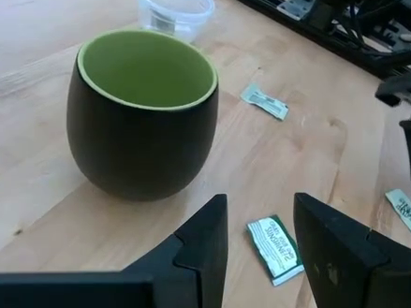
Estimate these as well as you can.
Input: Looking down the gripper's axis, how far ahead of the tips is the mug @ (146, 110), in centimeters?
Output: 6.5 centimeters.
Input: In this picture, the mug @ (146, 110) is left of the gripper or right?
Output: Left.
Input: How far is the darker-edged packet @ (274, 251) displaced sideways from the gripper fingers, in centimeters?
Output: Right by 2.5 centimeters.
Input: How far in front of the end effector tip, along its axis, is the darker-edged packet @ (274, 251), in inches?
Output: 4.2 inches.
